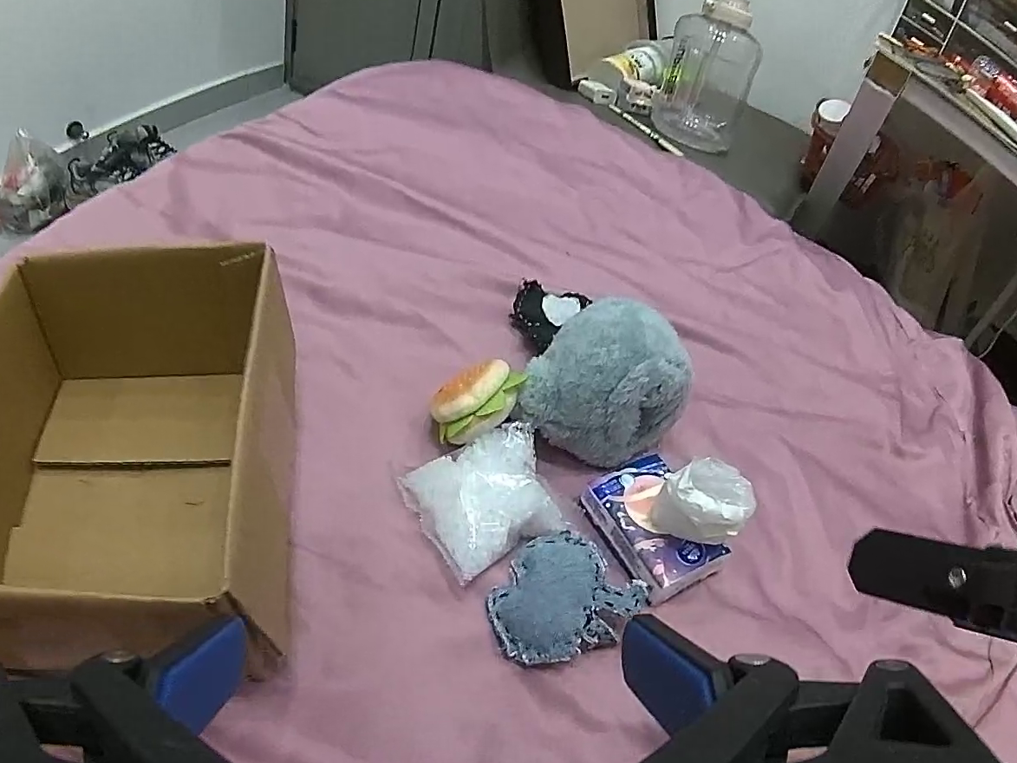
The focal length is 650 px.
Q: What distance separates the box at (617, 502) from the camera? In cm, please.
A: 31.9 centimetres.
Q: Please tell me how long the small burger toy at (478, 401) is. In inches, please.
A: 2.1 inches.
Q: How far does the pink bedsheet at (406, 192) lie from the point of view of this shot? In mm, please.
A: 490 millimetres.
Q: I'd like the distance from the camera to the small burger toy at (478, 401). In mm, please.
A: 325 millimetres.
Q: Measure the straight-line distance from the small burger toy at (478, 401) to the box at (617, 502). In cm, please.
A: 8.8 centimetres.
